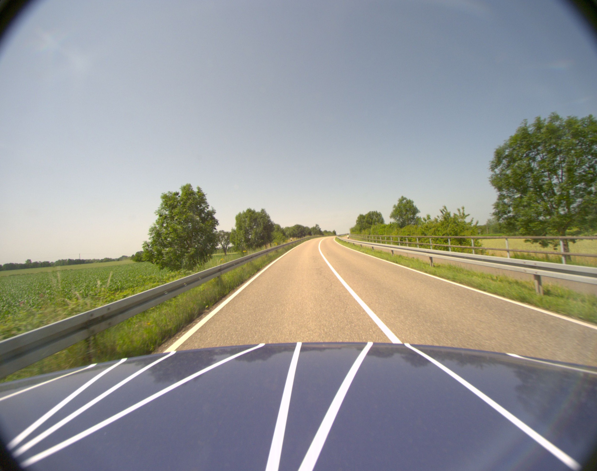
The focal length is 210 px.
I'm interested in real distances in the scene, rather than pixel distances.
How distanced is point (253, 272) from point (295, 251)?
1183cm

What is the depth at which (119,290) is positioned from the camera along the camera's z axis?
66.3ft

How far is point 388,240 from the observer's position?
27.0m

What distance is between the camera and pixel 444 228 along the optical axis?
1612 centimetres

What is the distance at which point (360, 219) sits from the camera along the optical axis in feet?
171

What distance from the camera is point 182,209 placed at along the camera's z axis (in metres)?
11.5

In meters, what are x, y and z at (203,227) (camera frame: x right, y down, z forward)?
(-5.48, -0.58, 11.99)

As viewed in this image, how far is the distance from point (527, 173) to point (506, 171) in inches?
31.1

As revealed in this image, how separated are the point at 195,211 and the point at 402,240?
20610mm

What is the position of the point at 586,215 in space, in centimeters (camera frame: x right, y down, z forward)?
(1169, -90, 853)

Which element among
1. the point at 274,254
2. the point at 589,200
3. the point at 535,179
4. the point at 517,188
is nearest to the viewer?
the point at 589,200

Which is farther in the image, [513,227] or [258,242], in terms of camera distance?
[258,242]

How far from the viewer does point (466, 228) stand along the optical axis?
51.9ft

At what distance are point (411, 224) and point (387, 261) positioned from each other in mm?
13100

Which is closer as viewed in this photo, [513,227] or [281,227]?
[513,227]

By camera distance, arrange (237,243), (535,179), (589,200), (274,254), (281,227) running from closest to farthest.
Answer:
(589,200) → (535,179) → (274,254) → (237,243) → (281,227)

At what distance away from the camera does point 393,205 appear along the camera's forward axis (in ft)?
79.9

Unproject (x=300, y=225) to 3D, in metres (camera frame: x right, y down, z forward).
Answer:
(0.31, -4.26, 71.58)

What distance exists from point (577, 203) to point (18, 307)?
34782mm

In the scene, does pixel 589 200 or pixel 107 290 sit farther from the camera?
pixel 107 290

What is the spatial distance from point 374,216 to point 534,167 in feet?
101

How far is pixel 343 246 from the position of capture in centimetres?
2446

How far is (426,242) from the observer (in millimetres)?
17815
